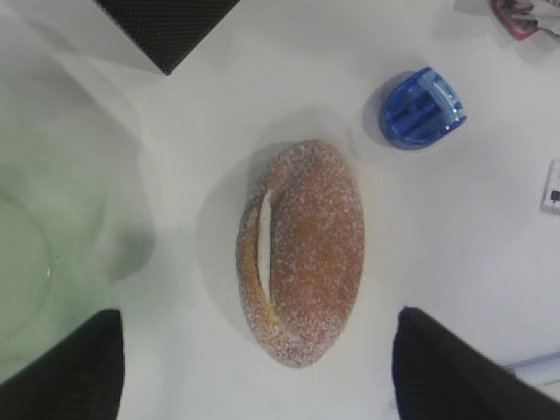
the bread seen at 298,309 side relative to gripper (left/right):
right
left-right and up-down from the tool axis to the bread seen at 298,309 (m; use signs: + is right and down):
[0.019, 0.043]
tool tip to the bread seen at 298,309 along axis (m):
0.084
